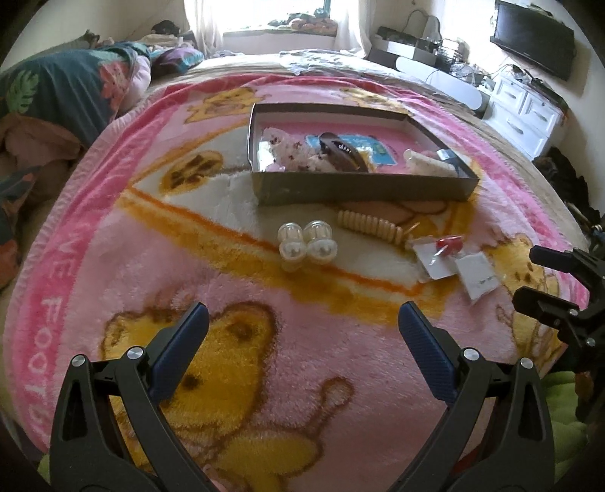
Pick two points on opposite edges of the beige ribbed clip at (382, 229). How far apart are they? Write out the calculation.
True span ≈ 7.0 cm
Opposite edges: (337, 221), (410, 235)
Apparent span = sqrt((410 - 337)^2 + (235 - 221)^2) = 74 px
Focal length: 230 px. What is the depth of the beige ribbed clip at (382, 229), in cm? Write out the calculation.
Distance from the camera = focal length * true span / apparent span = 230 * 7.0 / 74 = 21.8 cm
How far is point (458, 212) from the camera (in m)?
0.258
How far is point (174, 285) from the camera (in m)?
0.166
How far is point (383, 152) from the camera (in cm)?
32.2
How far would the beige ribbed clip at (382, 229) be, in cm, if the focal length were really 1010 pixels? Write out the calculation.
Distance from the camera = focal length * true span / apparent span = 1010 * 7.0 / 74 = 95.5 cm
